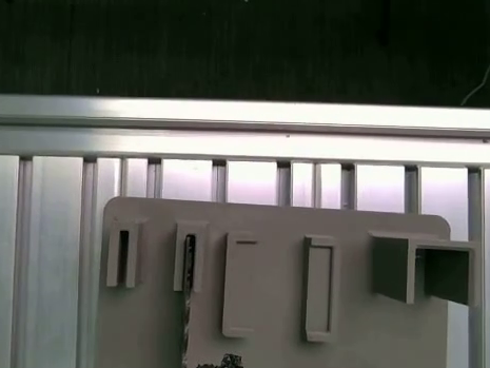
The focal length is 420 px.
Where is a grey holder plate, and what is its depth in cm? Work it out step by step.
Pixel: (325, 298)
Opposite edges: (99, 311), (446, 333)
Size in the image = sqrt((446 - 99)^2 + (333 - 311)^2) = 348 px
Physical size: about 20.6 cm
Distance from the camera = focal length * physical size / size in the image = 420 * 20.6 / 348 = 24.9 cm
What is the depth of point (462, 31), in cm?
109.6
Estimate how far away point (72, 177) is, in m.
0.253
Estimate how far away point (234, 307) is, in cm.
23.5
